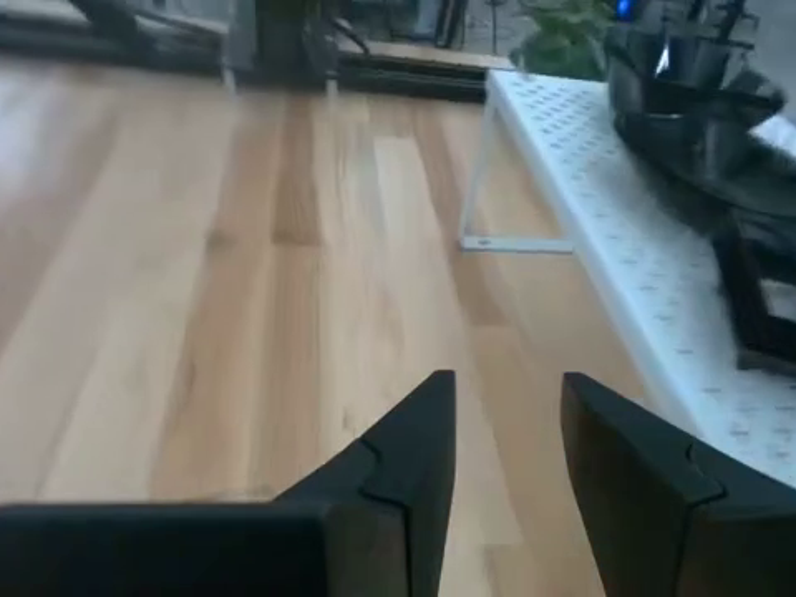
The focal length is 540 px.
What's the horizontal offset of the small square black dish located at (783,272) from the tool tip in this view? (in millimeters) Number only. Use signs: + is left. -107
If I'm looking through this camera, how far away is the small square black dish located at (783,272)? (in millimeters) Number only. 194
